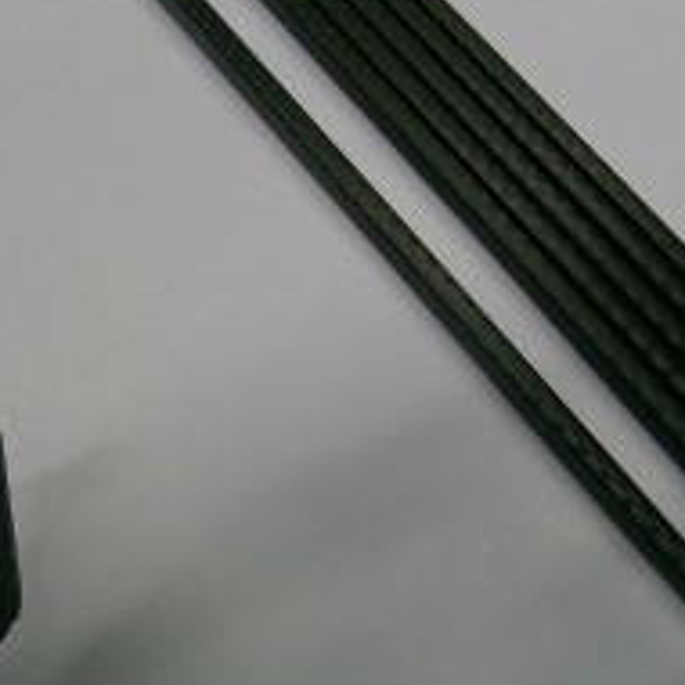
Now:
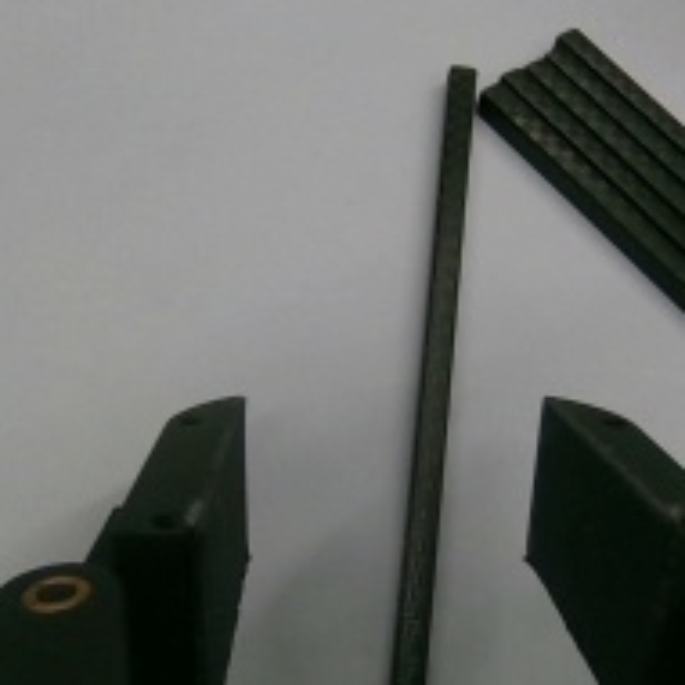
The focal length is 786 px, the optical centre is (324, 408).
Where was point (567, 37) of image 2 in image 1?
out of view
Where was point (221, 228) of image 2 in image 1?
out of view
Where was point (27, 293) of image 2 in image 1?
out of view
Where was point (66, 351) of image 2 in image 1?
out of view
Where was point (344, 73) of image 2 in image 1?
out of view
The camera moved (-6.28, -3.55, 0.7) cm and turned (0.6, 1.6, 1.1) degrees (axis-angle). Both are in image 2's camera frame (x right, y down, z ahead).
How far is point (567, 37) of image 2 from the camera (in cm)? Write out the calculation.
Match in image 1: out of view, so can't triangulate
Depth by eye ≈ 17.3 cm
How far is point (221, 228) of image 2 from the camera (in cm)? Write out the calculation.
Match in image 1: out of view, so can't triangulate
Depth by eye ≈ 15.1 cm
